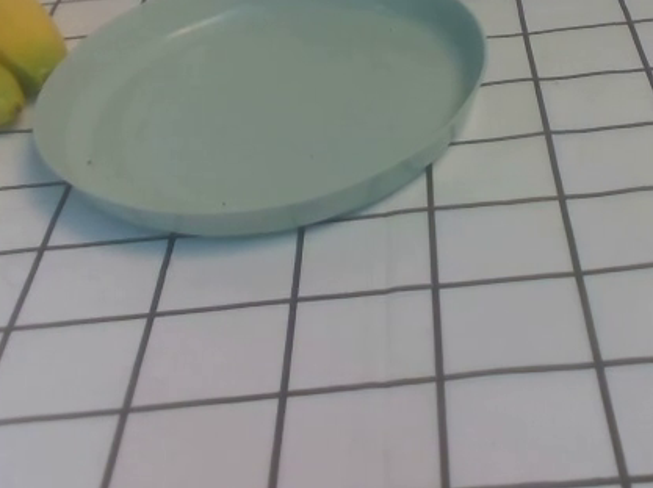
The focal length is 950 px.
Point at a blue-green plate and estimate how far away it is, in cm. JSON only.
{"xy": [265, 93], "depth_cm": 44.3}
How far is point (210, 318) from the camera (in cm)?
33.8
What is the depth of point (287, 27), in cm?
49.0
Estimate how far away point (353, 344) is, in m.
0.321
